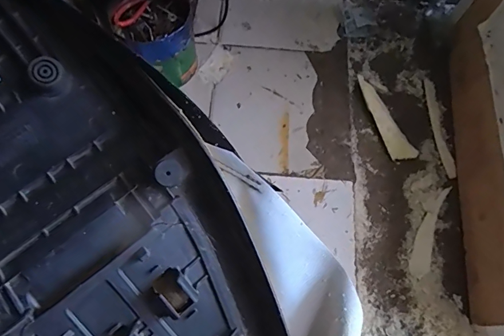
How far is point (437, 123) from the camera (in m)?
0.81
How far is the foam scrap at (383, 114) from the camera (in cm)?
81.6
